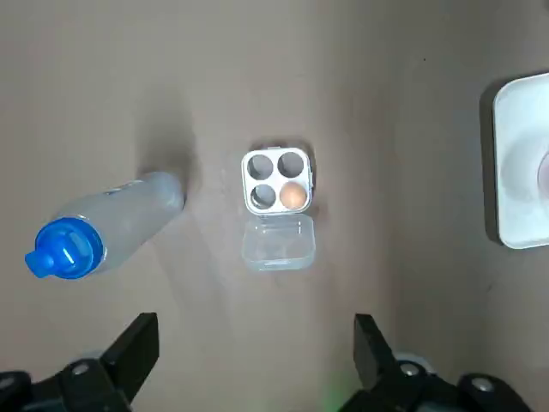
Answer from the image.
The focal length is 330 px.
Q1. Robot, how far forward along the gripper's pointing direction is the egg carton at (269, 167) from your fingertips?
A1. 380mm

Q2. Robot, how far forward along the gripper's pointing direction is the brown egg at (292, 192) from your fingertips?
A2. 359mm

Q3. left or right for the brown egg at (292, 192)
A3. right

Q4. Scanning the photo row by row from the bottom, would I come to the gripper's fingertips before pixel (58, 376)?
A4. nope

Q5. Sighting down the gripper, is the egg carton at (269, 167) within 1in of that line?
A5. nope

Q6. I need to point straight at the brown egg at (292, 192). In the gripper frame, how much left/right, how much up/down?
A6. 28mm right, then 33mm up

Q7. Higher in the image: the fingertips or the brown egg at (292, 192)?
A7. the brown egg at (292, 192)

